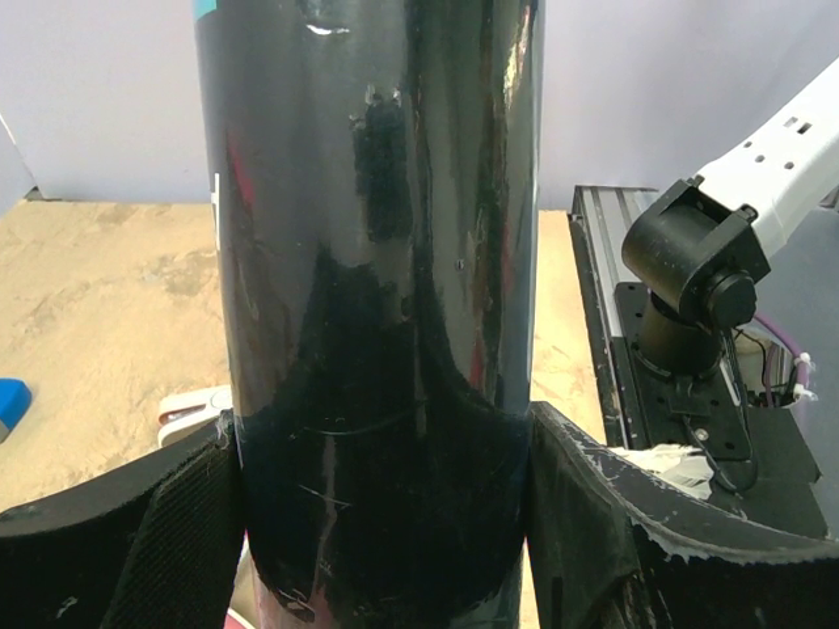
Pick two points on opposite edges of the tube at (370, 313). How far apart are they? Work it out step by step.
True size ≈ 5.6 cm
Opposite edges: (224, 313), (531, 313)
Apparent size = 531 - 224 = 307 px
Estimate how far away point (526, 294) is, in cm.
10.5
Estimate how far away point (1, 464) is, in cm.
41.7
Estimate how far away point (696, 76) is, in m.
0.603
